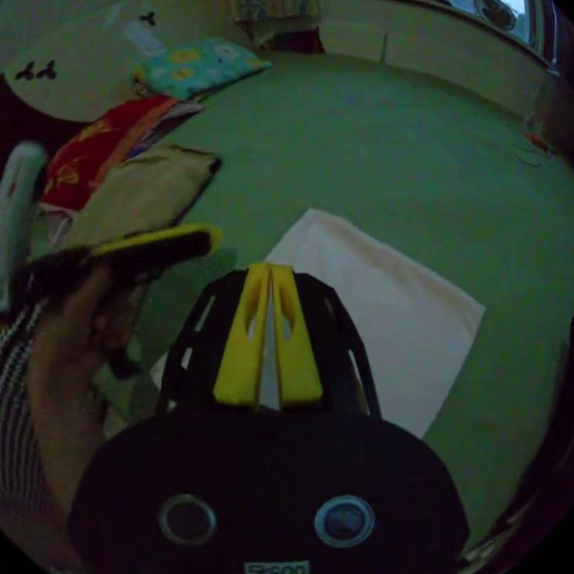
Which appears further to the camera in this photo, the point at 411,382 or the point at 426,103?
the point at 426,103

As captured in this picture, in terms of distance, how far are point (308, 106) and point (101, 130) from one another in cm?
86.4

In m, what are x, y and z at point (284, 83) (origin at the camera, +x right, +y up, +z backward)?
(0.006, 0.999, -0.791)

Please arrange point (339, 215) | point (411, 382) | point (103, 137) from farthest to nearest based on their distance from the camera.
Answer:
point (103, 137)
point (339, 215)
point (411, 382)

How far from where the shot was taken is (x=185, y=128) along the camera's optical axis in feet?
2.272

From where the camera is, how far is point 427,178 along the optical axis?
42.0 cm

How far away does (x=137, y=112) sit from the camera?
62.4cm

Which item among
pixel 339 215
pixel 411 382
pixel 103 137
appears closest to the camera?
pixel 411 382

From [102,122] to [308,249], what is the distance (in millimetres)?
1098

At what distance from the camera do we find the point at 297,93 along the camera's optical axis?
707mm

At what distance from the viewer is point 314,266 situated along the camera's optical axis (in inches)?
13.81

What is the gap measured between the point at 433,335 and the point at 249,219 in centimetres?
38.2

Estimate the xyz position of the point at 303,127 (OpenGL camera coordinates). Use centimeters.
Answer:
(5.6, 48.4, -55.9)

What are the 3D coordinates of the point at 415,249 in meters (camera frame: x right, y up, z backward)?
(0.229, 0.063, -0.350)

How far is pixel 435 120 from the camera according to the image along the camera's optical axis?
553 mm

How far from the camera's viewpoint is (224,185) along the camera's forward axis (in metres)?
0.475

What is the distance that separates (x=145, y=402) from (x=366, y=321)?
399mm

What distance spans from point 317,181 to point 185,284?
350 millimetres

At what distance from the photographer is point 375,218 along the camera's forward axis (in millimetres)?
385

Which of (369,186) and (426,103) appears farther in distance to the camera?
(426,103)

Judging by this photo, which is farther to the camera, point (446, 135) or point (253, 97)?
point (253, 97)

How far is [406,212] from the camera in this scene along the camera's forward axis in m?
0.385

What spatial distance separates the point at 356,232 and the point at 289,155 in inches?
11.56
